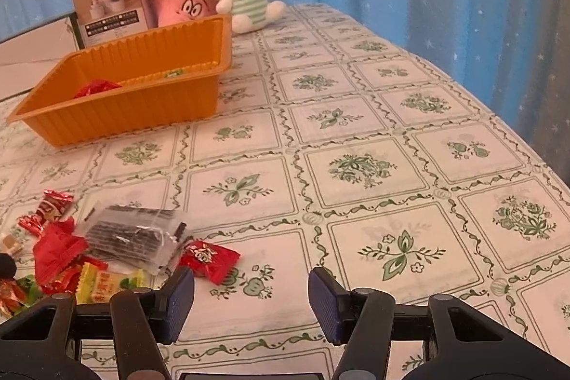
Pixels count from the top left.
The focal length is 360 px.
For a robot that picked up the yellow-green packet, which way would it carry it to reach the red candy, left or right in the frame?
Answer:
right
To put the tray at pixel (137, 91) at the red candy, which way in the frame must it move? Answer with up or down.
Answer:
down
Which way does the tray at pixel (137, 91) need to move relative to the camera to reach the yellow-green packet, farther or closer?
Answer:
closer
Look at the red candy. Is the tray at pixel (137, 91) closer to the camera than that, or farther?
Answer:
farther
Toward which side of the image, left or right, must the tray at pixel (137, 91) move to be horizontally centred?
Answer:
right
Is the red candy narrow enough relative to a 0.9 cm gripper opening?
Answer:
no
